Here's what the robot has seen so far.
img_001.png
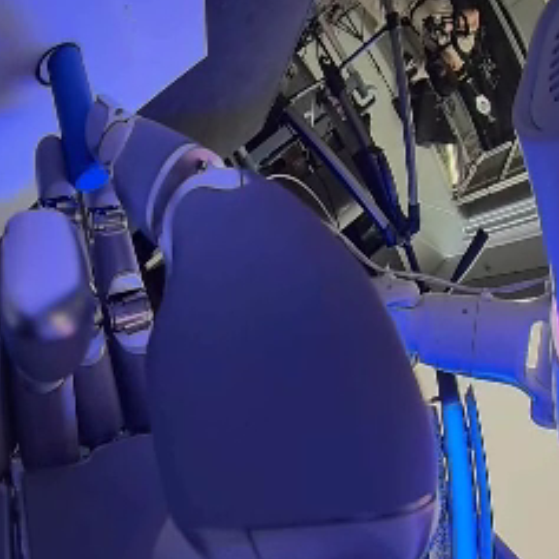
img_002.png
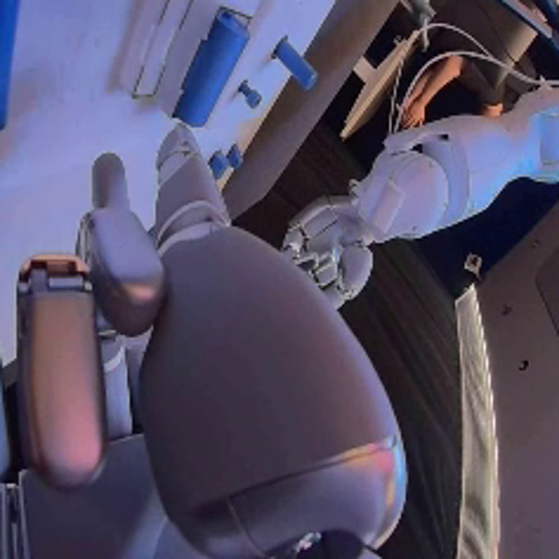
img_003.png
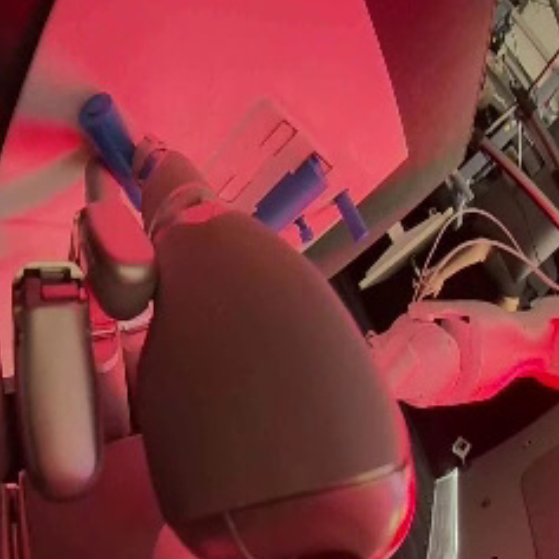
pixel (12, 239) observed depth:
119 mm
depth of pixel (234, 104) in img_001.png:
379 mm
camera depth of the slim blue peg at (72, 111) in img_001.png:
93 mm
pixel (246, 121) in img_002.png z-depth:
341 mm
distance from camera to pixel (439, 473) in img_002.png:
1742 mm
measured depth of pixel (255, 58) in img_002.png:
250 mm
